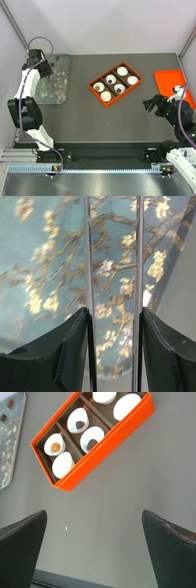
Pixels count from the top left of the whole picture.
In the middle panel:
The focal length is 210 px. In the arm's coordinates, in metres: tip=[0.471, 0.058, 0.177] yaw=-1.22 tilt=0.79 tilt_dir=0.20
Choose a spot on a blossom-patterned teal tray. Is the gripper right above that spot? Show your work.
Blossom-patterned teal tray: at (21, 264)
Where the gripper would land: (100, 289)
Gap right in the image ≈ -0.106 m
Gap up in the image ≈ 0.038 m
Image right, in the arm's axes = (cos(yaw), sin(yaw)) = (cos(-1.22), sin(-1.22)) = (0.344, -0.939)
Image up, in the arm's axes = (-sin(yaw), cos(yaw)) = (0.939, 0.344)
Move = gap right × image right + gap up × image up = -0.106 × (0.344, -0.939) + 0.038 × (0.939, 0.344) = (-0.001, 0.113) m
New position = tip + move = (0.471, 0.058) + (-0.001, 0.113) = (0.470, 0.171) m
Distance to move = √((-0.001)² + 0.113²) = 0.113 m
Lined up (within 0.02 m)? 0.113 ≥ 0.02, so no
